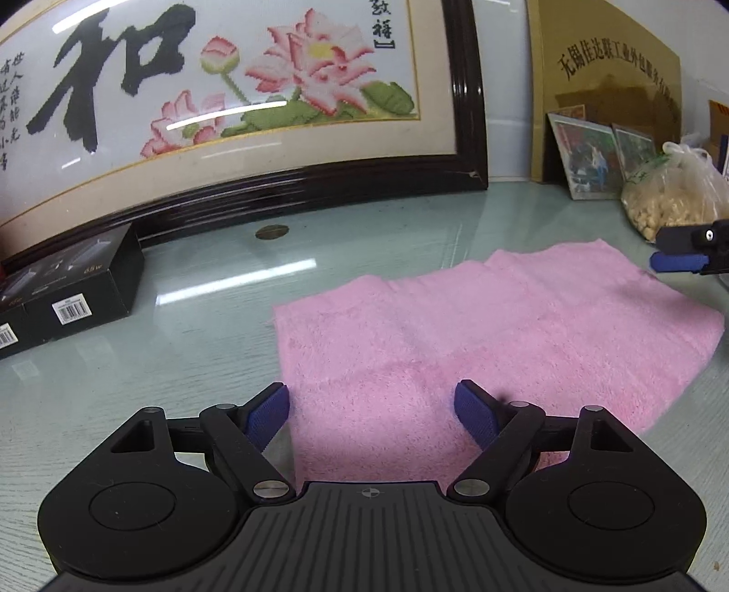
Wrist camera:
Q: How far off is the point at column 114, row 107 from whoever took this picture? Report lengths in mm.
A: 243 millimeters
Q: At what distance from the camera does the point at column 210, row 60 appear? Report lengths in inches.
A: 10.3 inches
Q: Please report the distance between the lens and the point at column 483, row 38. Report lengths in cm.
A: 36.1 centimeters
